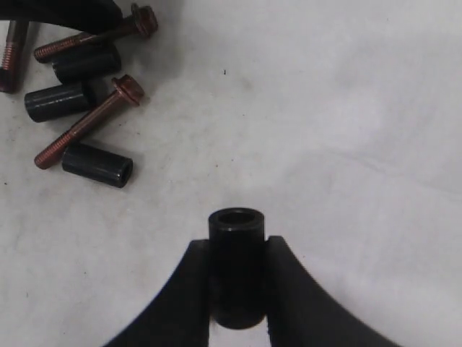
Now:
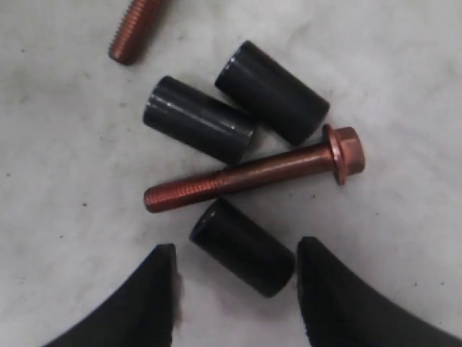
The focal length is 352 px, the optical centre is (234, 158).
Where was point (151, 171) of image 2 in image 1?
[40, 150]
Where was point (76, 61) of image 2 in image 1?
out of view
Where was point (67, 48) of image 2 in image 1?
out of view
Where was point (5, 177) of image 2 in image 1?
out of view
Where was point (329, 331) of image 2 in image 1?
on the gripper
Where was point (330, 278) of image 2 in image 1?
on the gripper
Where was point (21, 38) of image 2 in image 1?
out of view
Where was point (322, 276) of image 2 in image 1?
on the gripper
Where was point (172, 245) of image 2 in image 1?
on the gripper
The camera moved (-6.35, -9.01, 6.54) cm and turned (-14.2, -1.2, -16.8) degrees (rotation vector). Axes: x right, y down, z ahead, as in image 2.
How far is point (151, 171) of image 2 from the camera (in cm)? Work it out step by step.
Same point in image 1: (40, 150)
Lens distortion: small
With the camera's turn undone = (40, 150) rotated by (14.2, 1.2, 16.8) degrees = (63, 4)
Disparity in y = 4 - 171 = -167 px
Pixels from centre = 4 - 158 = -154 px
Depth = (focal length * move down - pixels from centre * move ahead) / disparity = (352 * (-9.01) - (-154) * 6.54) / (-167) = (-3171.52 - (-1007.16)) / (-167) = -2164.36 / (-167) = 13.0 cm
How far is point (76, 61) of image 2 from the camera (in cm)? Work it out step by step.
Same point in image 1: out of view, so can't triangulate
Depth by eye ≈ 12.7 cm
